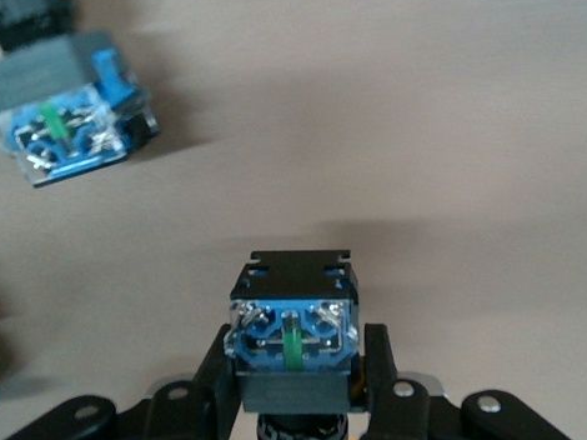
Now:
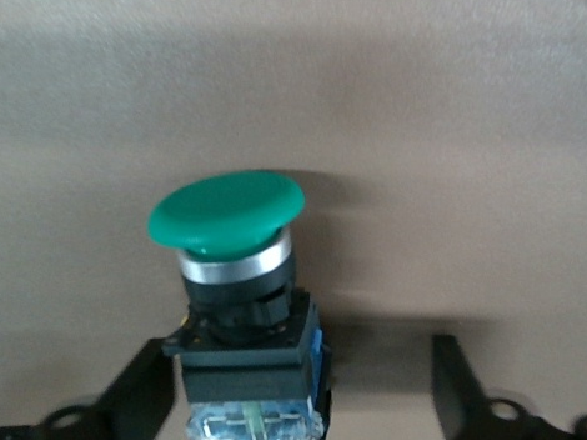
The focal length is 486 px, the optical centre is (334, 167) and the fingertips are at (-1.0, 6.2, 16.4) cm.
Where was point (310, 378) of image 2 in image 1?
[92, 75]
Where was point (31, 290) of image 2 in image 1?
out of view
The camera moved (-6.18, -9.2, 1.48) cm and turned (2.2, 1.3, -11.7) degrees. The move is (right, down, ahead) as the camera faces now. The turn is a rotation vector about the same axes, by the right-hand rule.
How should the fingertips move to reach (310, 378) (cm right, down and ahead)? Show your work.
Same point in image 1: (92, 75)
Lens distortion: small
Corrected for the turn = (92, 75) rotated by (-2.2, -1.3, 11.7) degrees = (102, 45)
Disparity in y = 45 - 378 = -333 px
Pixels from centre = 45 - 167 = -122 px
Depth = (focal length · move down - pixels from centre · move ahead) / disparity = (486 · (-9.2) - (-122) · 1.48) / (-333) = (-4471.2 - (-180.56)) / (-333) = -4290.64 / (-333) = 12.9 cm
Right of the camera = (x - centre x) · depth / focal length = (310 - 334) · 12.9 / 486 = -0.6 cm
Down from the camera = (y - centre y) · depth / focal length = (378 - 167) · 12.9 / 486 = 5.6 cm
From the fingertips = (right, down, depth) - fingertips = (-0.6, 5.6, 12.9) - (-1.0, 6.2, 16.4) = (0.4, -0.6, -3.5) cm
Between the fingers? maybe
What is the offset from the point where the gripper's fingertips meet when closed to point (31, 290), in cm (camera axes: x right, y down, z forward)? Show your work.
Same point in image 1: out of view, so can't triangulate
Estimated depth ≈ 15.2 cm
Right of the camera = (x - centre x) · depth / focal length = (31 - 334) · 15.2 / 486 = -9.5 cm
Down from the camera = (y - centre y) · depth / focal length = (290 - 167) · 15.2 / 486 = 3.8 cm
From the fingertips = (right, down, depth) - fingertips = (-9.5, 3.8, 15.2) - (-1.0, 6.2, 16.4) = (-8.5, -2.4, -1.2) cm
Between the fingers? no
